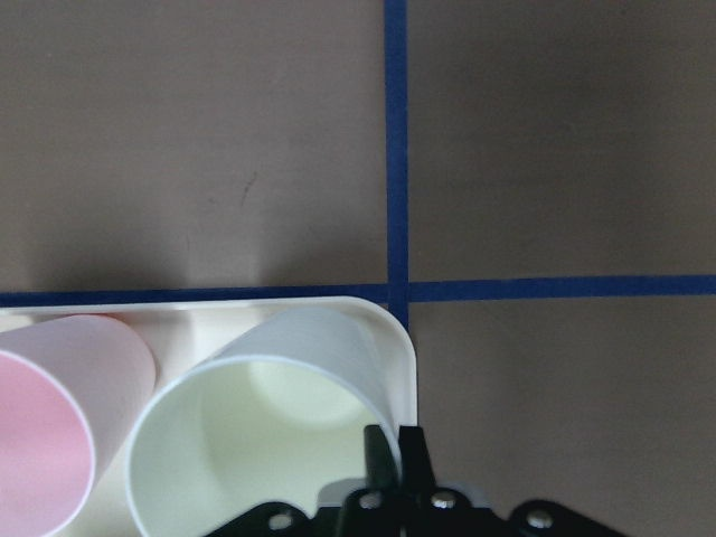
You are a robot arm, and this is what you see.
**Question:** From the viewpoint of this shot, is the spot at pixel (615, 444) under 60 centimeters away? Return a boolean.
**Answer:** true

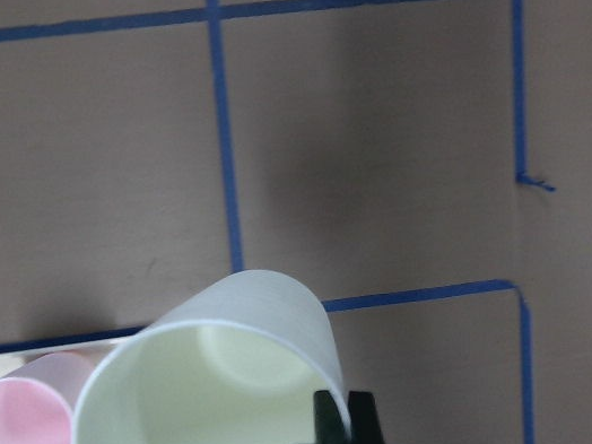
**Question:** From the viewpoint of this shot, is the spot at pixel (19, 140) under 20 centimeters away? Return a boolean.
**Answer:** false

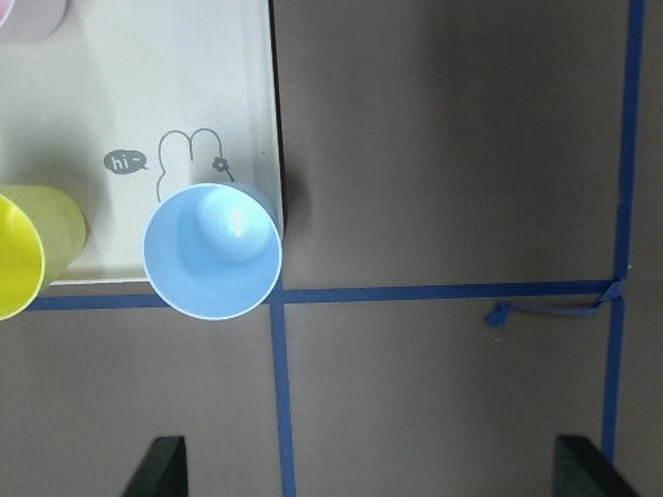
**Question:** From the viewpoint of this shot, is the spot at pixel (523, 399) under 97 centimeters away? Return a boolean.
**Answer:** true

